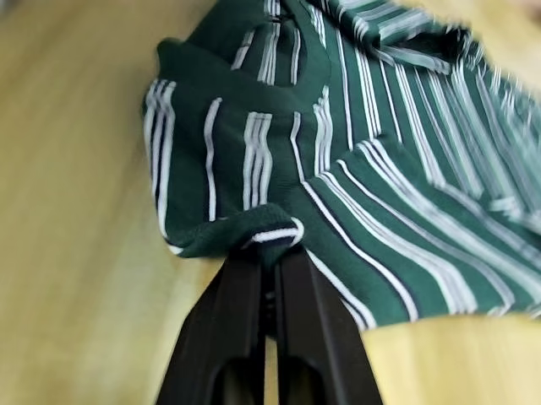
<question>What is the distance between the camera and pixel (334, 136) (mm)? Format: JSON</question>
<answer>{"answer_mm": 160}</answer>
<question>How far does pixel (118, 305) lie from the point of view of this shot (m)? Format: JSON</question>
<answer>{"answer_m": 0.110}</answer>
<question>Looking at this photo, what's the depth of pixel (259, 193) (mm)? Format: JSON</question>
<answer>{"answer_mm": 120}</answer>
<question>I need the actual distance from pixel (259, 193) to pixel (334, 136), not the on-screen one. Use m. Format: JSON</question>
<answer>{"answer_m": 0.072}</answer>
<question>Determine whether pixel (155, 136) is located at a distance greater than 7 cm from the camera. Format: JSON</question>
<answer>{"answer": true}</answer>
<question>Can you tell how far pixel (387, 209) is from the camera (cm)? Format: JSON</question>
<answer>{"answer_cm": 14.6}</answer>
